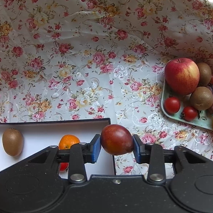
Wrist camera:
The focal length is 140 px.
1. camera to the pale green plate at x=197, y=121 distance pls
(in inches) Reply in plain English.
Looking through the camera, the pale green plate at x=197, y=121 is about 9.7 inches away.
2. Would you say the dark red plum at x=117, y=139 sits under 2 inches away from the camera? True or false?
false
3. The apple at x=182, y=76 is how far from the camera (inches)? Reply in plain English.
The camera is separated from the apple at x=182, y=76 by 8.2 inches.
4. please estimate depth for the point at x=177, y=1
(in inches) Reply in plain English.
From where the picture was taken, the point at x=177, y=1 is about 6.8 inches away.
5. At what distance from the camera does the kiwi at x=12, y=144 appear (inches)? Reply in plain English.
The distance from the camera to the kiwi at x=12, y=144 is 8.0 inches.
